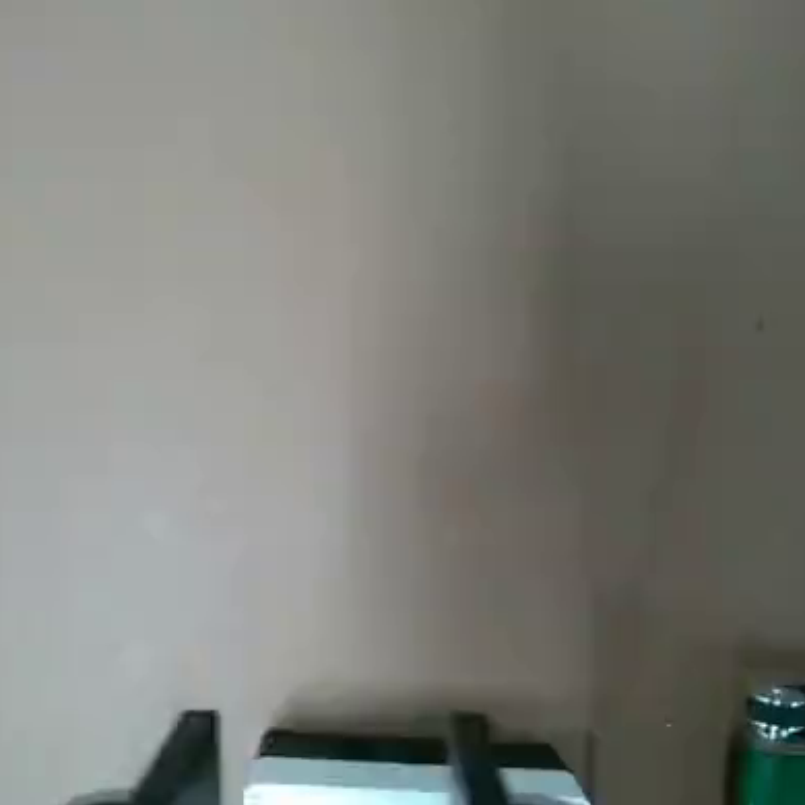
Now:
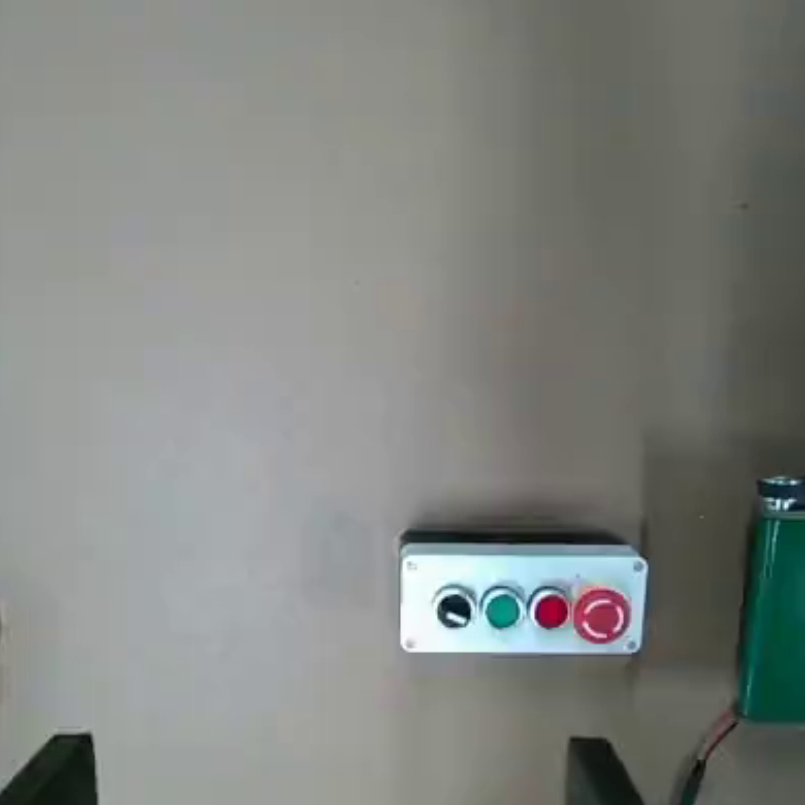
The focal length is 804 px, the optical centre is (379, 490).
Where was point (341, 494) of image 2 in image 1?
[182, 675]
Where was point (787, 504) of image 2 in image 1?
[786, 733]
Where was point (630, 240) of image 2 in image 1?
[582, 360]
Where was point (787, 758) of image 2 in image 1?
out of view
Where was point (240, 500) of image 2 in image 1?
[42, 676]
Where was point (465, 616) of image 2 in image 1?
out of view
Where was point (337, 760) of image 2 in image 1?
out of view
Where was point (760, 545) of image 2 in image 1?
[746, 786]
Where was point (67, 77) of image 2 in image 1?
out of view
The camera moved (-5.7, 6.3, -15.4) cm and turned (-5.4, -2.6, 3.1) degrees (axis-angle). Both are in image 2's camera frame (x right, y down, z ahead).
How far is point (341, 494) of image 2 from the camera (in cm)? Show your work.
Same point in image 1: (182, 675)
Lens distortion: small
Corrected for the turn = (182, 675) rotated by (5.4, 2.6, -3.1) degrees = (231, 604)
Parallax in x = 231 - 341 = -110 px
Pixels from centre = 231 - 379 = -148 px
Depth = (focal length * move right - pixels from centre * move ahead) / parallax = (804 * (-5.7) - (-148) * (-15.4)) / (-110) = (-4582.8 - 2279.2) / (-110) = -6862 / (-110) = 62.4 cm
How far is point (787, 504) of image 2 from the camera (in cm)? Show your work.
Same point in image 1: (786, 733)
Lens distortion: small
Corrected for the turn = (786, 733) rotated by (5.4, 2.6, -3.1) degrees = (834, 634)
Parallax in y = 634 - 504 = 130 px
Pixels from centre = 634 - 490 = 144 px
Depth = (focal length * move down - pixels from centre * move ahead) / parallax = (804 * 6.3 - 144 * (-15.4)) / 130 = (5065.2 - (-2217.6)) / 130 = 7282.8 / 130 = 56.0 cm
